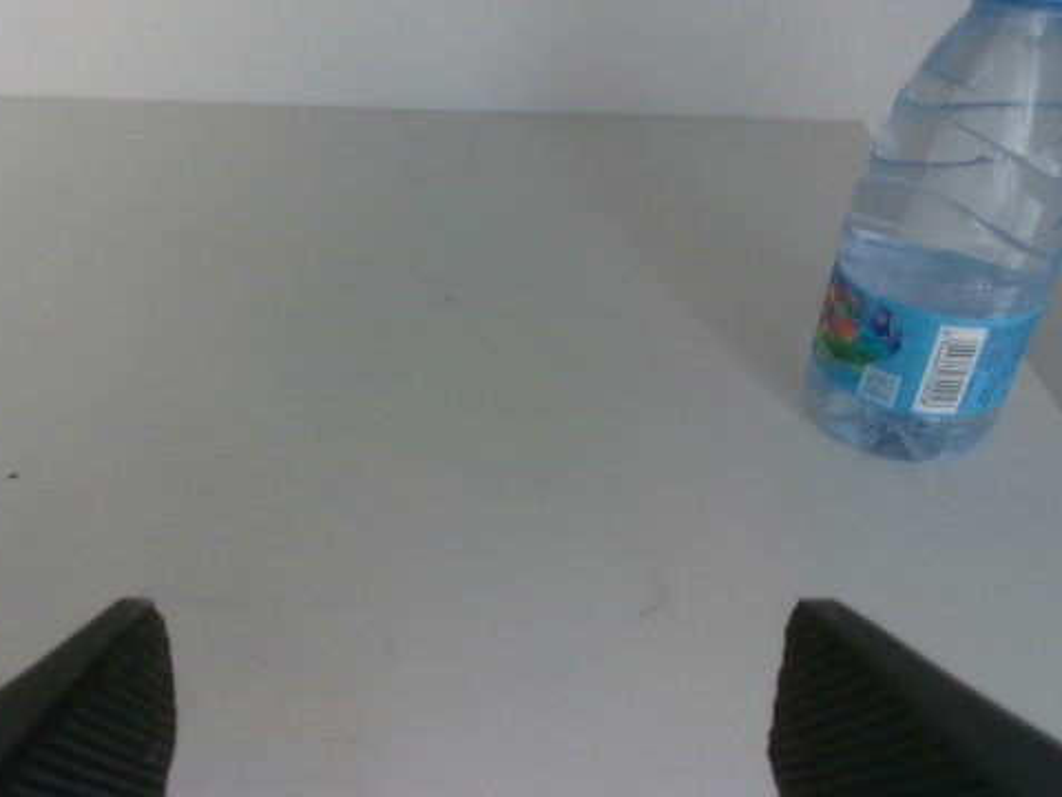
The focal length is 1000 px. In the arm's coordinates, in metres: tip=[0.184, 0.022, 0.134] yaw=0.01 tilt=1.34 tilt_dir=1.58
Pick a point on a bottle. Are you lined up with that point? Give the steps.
Bottle: at (954, 233)
Going straight down, the gripper lands: below the image
Error right in the image ≈ 0.147 m
Error up in the image ≈ 0.193 m
Image right, in the arm's axes = (cos(yaw), sin(yaw)) = (cos(0.01), sin(0.01)) = (1.000, 0.010)
Image up, in the arm's axes = (-sin(yaw), cos(yaw)) = (-0.010, 1.000)
Move = error right · image right + error up · image up = 0.147 · (1.000, 0.010) + 0.193 · (-0.010, 1.000) = (0.145, 0.194) m
New position = tip + move = (0.184, 0.022) + (0.145, 0.194) = (0.329, 0.216) m
Length of the move = √(0.145² + 0.194²) = 0.242 m
Lined up (within 0.02 m)? 0.242 ≥ 0.02, so no
